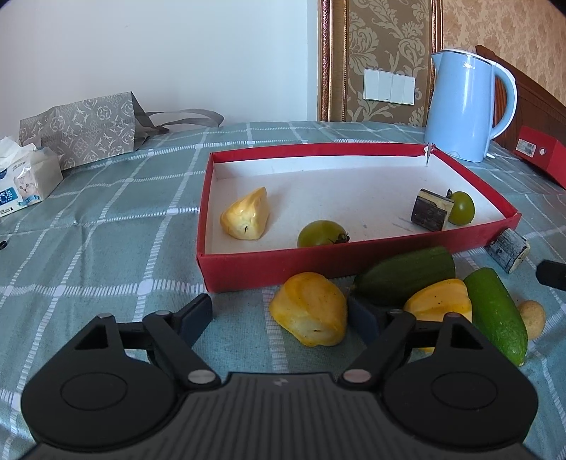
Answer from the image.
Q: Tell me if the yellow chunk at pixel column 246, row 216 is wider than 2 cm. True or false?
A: true
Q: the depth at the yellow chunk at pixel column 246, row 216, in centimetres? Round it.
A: 20 cm or so.
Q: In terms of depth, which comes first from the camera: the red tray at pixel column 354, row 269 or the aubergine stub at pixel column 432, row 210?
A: Going with the red tray.
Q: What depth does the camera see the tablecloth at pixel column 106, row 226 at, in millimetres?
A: Roughly 239 mm.
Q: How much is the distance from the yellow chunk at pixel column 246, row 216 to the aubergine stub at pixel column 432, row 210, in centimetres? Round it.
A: ~16 cm
